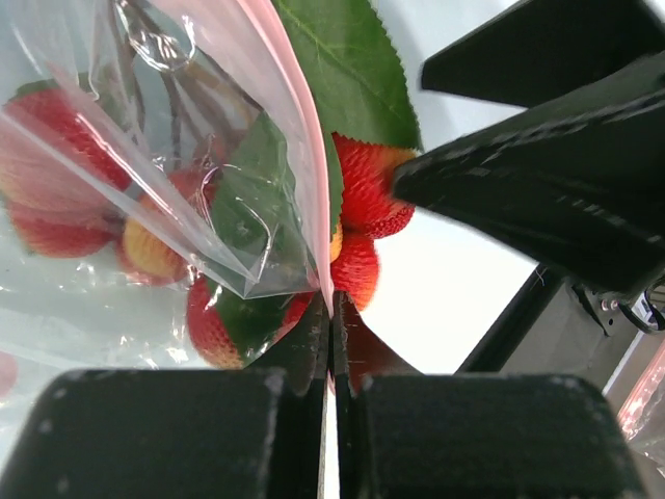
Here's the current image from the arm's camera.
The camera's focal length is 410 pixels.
**How far into the scene is point (x=559, y=227), counting from the camera? (Unit: mm) Reply in plain English.**
The camera is 127mm from point (x=559, y=227).

**i need the depth for point (x=452, y=350)
(Unit: mm) Reply in plain English.**
Estimated at 277mm.

**Tell me the distance between point (x=559, y=227) and point (x=452, y=350). (Unit: mm) Reply in plain English.**
Approximately 168mm.

**Tell me: point (x=602, y=119) or point (x=578, y=47), which is nearer the camera? Reply in plain English.**
Point (x=602, y=119), by the look of it.

**Distance between point (x=578, y=47) and point (x=443, y=368) please
(Unit: mm) Reply in plain English.**
Just about 199mm.

**Which is closer to where the photo was taken from, point (x=451, y=84) or point (x=114, y=384)? Reply in plain English.**
Point (x=114, y=384) is the nearer one.

